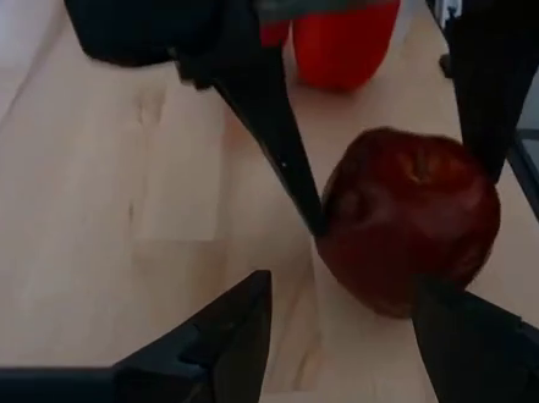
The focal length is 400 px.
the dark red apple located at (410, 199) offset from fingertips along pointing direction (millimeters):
36
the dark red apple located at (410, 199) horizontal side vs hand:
right
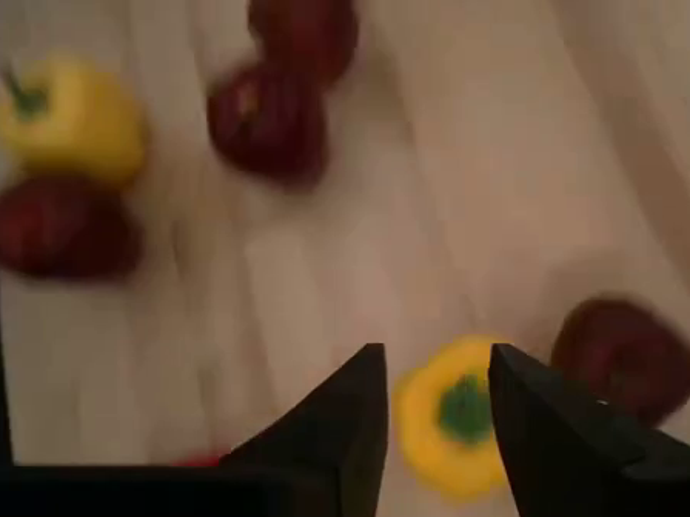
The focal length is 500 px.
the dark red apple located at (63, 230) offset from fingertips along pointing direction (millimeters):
172
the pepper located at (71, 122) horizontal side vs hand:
left
